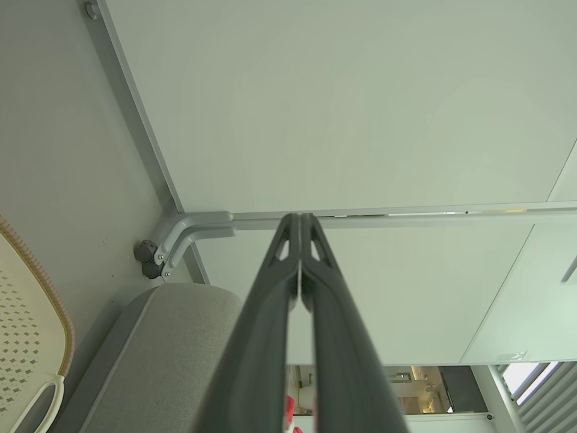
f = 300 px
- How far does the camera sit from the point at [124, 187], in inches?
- Estimated at 30.9 in.
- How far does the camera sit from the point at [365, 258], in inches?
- Looks like 41.7 in.
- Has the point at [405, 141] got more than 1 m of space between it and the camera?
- No.
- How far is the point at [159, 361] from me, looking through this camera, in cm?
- 57.3 cm.
